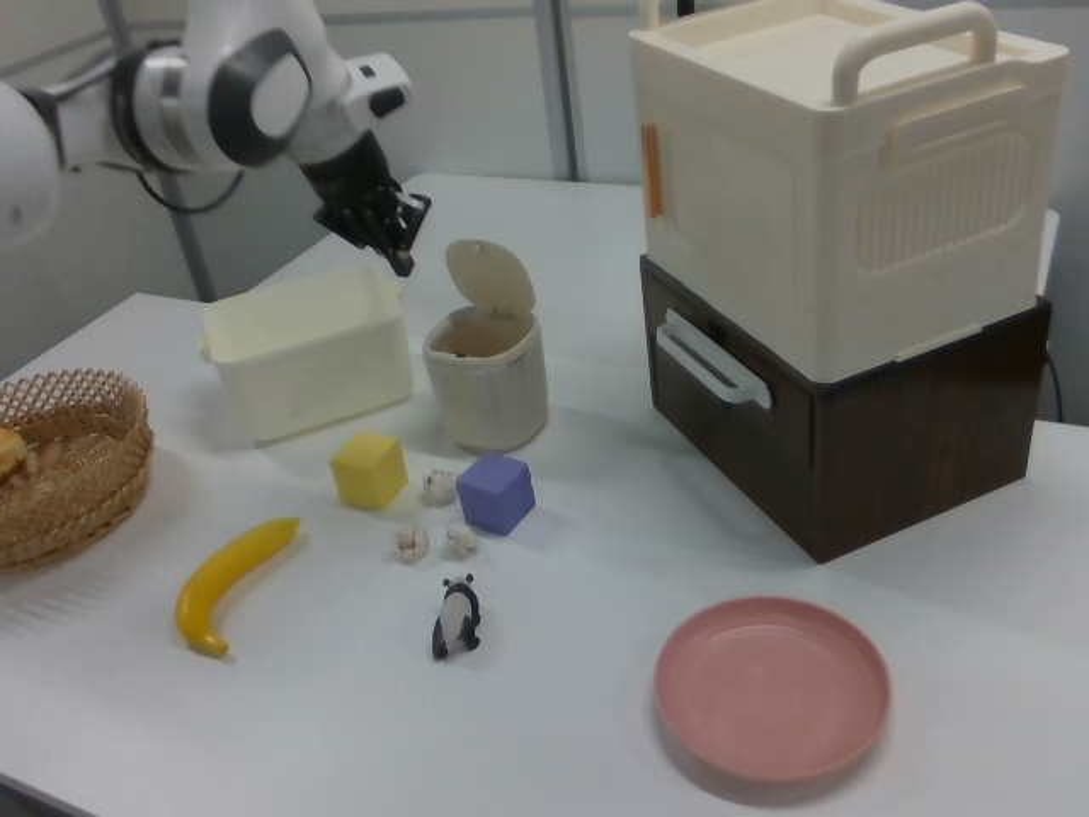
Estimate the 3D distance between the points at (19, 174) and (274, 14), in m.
0.28
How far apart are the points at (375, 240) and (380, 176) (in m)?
0.09
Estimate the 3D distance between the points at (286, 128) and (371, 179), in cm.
14.6
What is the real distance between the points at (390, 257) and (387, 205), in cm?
8.0
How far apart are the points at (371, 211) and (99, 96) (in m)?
0.26
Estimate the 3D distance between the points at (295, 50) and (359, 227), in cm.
21.8
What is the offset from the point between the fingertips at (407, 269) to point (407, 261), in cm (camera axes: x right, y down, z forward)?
0.3, -0.5, -2.4
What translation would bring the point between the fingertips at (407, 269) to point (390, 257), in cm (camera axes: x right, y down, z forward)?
-1.4, -0.8, -2.7
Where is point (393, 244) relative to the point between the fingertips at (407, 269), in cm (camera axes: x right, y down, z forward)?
-0.7, -1.9, -5.0
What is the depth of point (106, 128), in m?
0.81
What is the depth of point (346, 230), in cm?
103.4
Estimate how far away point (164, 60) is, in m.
0.79
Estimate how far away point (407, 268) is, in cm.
106.3
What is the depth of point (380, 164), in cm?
95.7
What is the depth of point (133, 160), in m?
0.83
